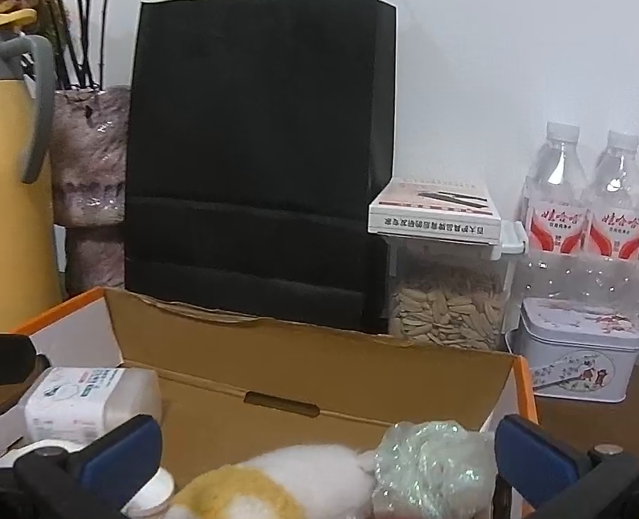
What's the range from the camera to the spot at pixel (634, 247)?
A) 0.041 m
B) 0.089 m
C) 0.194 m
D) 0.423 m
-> D
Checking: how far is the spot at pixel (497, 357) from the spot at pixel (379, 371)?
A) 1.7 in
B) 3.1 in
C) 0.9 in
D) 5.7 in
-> B
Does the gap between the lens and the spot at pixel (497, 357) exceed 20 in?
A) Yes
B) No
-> B
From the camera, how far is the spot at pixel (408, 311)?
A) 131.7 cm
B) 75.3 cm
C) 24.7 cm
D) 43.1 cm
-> D
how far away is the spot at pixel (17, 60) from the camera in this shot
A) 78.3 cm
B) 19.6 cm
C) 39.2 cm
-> C
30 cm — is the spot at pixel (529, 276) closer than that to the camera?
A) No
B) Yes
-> A
